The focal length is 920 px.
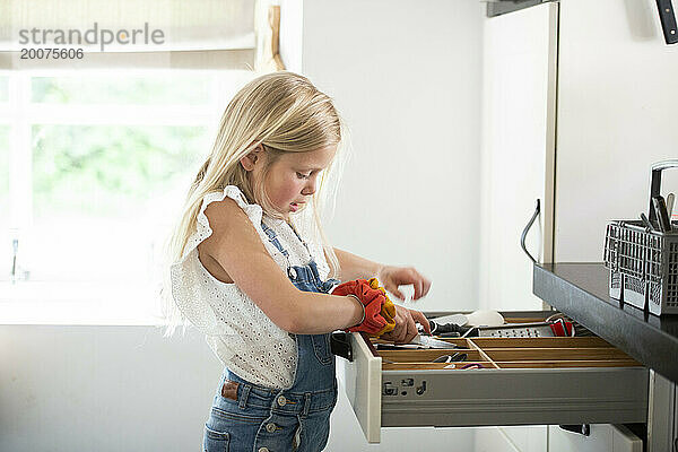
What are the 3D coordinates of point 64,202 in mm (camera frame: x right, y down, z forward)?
(-1011, -85, 3379)

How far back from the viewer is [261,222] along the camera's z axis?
175 centimetres

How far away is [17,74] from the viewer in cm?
324

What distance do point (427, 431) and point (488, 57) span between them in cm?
120

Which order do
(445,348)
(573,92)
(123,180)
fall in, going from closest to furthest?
(445,348) → (573,92) → (123,180)

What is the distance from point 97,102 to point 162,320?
0.93 m

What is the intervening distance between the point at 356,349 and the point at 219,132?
0.51 metres

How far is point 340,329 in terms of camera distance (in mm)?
1605

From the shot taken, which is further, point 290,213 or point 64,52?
point 64,52

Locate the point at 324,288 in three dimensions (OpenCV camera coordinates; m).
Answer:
(-0.03, 0.12, 1.80)

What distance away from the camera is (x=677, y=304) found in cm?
133

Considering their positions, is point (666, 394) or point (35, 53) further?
point (35, 53)

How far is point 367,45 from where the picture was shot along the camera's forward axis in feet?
9.30

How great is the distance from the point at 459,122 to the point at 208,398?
1180mm

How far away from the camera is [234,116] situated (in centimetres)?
173

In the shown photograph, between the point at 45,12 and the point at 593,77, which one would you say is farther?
the point at 45,12

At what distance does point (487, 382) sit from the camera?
4.61 ft

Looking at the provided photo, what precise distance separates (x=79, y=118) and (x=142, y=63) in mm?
344

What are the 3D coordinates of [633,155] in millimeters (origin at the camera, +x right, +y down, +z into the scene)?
(705, -169, 2195)

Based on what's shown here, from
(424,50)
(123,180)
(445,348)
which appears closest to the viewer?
(445,348)

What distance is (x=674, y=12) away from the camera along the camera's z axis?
213 cm

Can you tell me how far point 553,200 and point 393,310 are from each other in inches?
30.0

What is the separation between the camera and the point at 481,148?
2.86m
